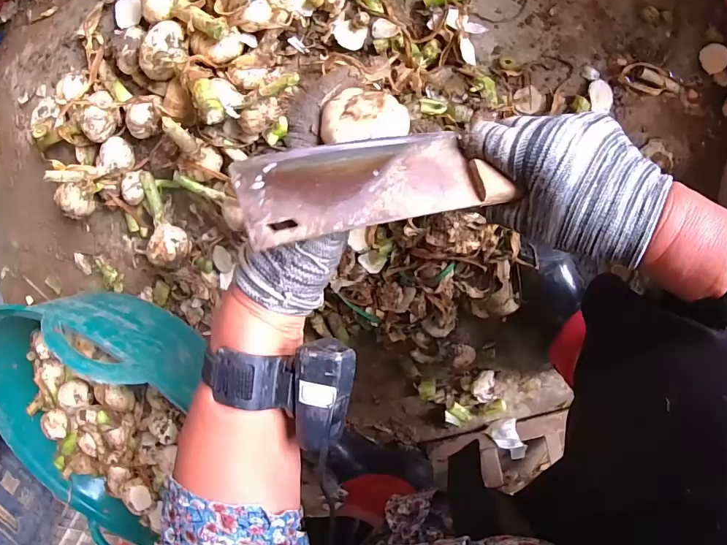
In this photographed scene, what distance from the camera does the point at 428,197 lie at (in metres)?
0.244

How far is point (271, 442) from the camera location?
0.281 meters

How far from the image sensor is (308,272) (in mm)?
258

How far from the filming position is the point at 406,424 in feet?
2.099

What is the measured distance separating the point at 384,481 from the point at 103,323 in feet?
1.350

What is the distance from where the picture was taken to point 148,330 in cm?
49.5

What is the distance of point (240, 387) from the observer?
0.261 metres

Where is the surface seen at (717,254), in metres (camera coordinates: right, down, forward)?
(0.202, -0.013, 0.200)

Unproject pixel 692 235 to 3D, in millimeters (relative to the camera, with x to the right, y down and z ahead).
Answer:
(188, -24, 208)

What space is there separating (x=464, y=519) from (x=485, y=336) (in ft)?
1.000

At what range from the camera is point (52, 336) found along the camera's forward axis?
1.180ft

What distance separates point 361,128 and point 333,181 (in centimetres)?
4.0

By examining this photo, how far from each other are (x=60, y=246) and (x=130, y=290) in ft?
0.481

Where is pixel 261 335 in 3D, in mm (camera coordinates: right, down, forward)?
(-63, 38, 269)

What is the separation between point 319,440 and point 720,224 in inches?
11.17

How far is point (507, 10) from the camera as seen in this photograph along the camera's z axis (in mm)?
373

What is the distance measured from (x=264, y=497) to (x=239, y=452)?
0.114 ft

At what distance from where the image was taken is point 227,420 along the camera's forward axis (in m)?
0.269
